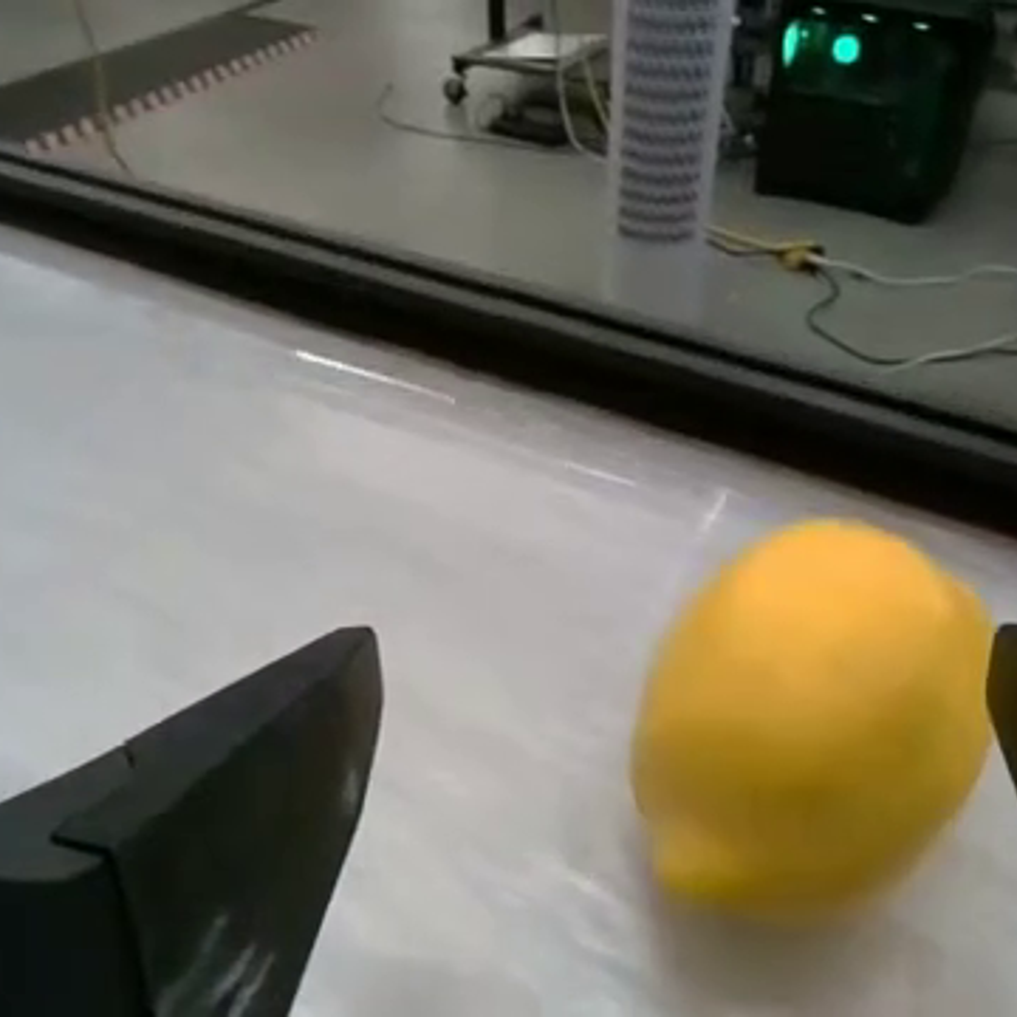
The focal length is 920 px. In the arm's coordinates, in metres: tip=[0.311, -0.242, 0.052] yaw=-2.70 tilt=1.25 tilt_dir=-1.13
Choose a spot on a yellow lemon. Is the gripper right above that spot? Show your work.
Yellow lemon: at (820, 704)
Where the gripper would land: (676, 829)
Error right in the picture ≈ 0.019 m
Error up in the picture ≈ 0.008 m
Picture right, in the arm's axes = (cos(yaw), sin(yaw)) = (cos(-2.70), sin(-2.70)) = (-0.904, -0.427)
Picture up, in the arm's axes = (-sin(yaw), cos(yaw)) = (0.427, -0.904)
Move = error right × picture right + error up × picture up = 0.019 × (-0.904, -0.427) + 0.008 × (0.427, -0.904) = (-0.014, -0.015) m
New position = tip + move = (0.311, -0.242) + (-0.014, -0.015) = (0.297, -0.257) m
Length of the move = √((-0.014)² + (-0.015)²) = 0.021 m
Lined up (within 0.02 m)? 0.021 ≥ 0.02, so no
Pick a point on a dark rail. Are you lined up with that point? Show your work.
Dark rail: at (532, 312)
Where the gripper would land: (676, 829)
Error right in the picture ≈ -0.032 m
Error up in the picture ≈ 0.160 m
Picture right, in the arm's axes = (cos(yaw), sin(yaw)) = (cos(-2.70), sin(-2.70)) = (-0.904, -0.427)
Picture up, in the arm's axes = (-sin(yaw), cos(yaw)) = (0.427, -0.904)
Move = error right × picture right + error up × picture up = -0.032 × (-0.904, -0.427) + 0.160 × (0.427, -0.904) = (0.097, -0.131) m
New position = tip + move = (0.311, -0.242) + (0.097, -0.131) = (0.408, -0.373) m
Length of the move = √(0.097² + (-0.131)²) = 0.163 m
Lined up (within 0.02 m)? 0.163 ≥ 0.02, so no
